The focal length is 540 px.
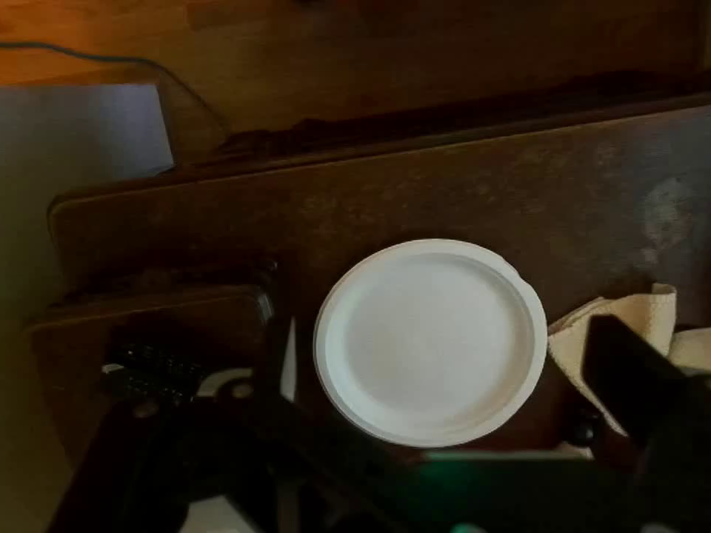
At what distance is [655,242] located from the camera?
1.939 ft

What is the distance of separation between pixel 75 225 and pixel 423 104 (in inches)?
38.62

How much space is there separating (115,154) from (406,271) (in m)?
0.77

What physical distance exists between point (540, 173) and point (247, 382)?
514mm

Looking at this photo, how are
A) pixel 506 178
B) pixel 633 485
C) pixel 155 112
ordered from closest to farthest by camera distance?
pixel 633 485 < pixel 506 178 < pixel 155 112

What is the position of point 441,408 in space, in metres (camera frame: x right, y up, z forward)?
(0.102, -0.170, 0.653)

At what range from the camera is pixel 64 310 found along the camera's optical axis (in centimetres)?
50.2

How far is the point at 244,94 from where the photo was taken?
1374 millimetres

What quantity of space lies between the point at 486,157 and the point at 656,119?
0.551 ft

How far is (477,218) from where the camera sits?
1.921 feet

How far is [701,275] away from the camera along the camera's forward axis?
1.976 ft

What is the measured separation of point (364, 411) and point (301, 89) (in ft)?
3.16

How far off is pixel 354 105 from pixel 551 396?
3.103 ft

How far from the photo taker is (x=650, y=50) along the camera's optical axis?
1.31 meters

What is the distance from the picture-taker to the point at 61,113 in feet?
3.04

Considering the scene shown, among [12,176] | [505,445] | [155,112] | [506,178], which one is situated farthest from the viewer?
[155,112]

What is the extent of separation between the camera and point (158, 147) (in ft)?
4.25

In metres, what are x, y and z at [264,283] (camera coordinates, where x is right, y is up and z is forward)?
(-0.088, -0.017, 0.517)

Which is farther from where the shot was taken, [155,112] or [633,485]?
[155,112]

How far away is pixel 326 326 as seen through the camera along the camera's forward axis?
1.950ft

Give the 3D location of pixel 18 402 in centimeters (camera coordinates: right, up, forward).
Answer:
(-46.3, -18.7, 73.2)

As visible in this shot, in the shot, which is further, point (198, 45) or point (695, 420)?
point (198, 45)

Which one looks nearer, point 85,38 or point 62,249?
point 62,249
